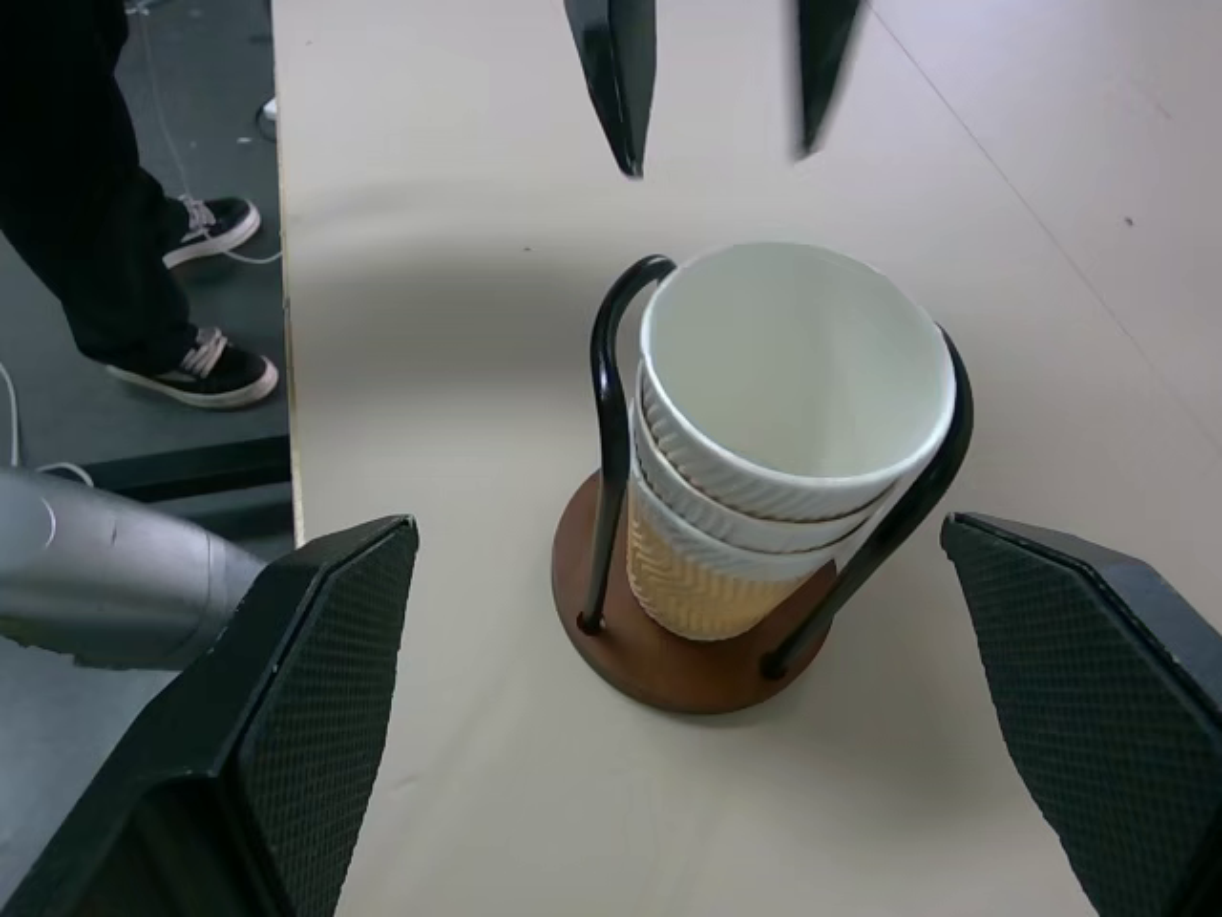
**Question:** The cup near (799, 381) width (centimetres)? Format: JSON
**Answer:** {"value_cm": 6.8}

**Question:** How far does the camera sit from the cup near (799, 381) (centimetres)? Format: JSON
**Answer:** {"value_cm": 21.0}

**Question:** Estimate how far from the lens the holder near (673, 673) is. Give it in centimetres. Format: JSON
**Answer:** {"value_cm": 25.5}

